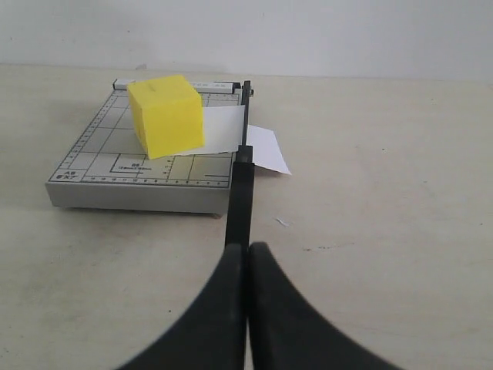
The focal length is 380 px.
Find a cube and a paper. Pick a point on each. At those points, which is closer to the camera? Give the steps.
Cube: pixel (165, 103), depth ≈ 36.6 cm
Paper: pixel (267, 156), depth ≈ 44.6 cm
Depths: 36.6 < 44.6
Closer to the camera: cube
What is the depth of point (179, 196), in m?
0.36
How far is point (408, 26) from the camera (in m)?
0.62
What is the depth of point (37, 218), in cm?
37.1
